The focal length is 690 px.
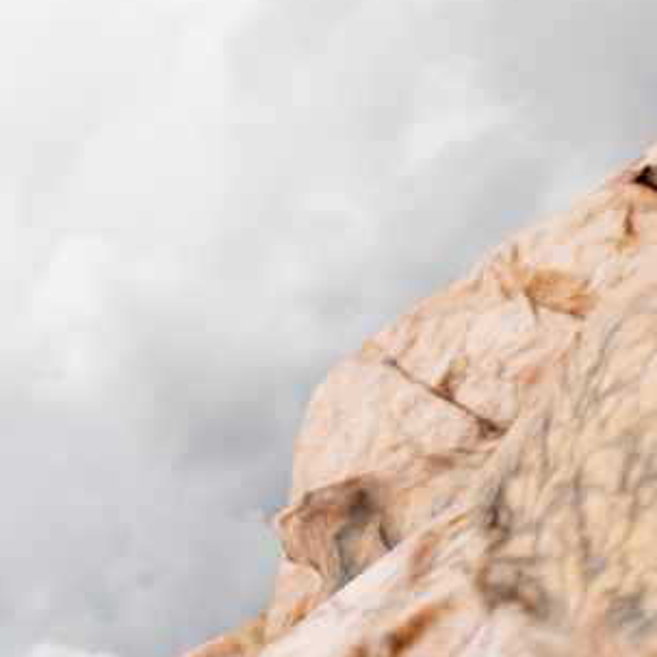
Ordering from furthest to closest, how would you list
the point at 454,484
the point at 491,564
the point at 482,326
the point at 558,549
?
the point at 482,326
the point at 454,484
the point at 491,564
the point at 558,549

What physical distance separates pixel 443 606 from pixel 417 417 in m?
24.3

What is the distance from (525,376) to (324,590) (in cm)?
1370

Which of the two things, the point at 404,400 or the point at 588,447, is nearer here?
the point at 588,447

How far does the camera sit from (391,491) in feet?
104

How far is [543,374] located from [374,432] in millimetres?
9425

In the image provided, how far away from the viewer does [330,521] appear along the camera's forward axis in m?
33.1

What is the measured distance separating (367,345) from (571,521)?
104 ft

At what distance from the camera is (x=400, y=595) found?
44.3 feet

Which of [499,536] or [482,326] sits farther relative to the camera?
[482,326]

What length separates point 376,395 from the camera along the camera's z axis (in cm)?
3944

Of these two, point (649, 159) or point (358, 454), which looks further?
point (358, 454)

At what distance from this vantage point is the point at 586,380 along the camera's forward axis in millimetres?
13968

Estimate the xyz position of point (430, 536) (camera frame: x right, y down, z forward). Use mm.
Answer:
(2071, 4495, 15209)

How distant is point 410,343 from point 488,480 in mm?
25350

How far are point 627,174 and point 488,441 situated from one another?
1315 centimetres

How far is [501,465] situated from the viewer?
50.6 ft

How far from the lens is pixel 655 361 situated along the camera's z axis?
12346 mm

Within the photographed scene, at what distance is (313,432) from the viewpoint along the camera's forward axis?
4062 cm

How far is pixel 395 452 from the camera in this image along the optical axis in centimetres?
3635

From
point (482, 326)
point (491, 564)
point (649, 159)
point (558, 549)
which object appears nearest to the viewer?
point (558, 549)

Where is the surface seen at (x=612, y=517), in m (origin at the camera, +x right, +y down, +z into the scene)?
(4.27, 2.95, 11.41)

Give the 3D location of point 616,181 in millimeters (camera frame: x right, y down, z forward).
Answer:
(12391, -6402, 33247)
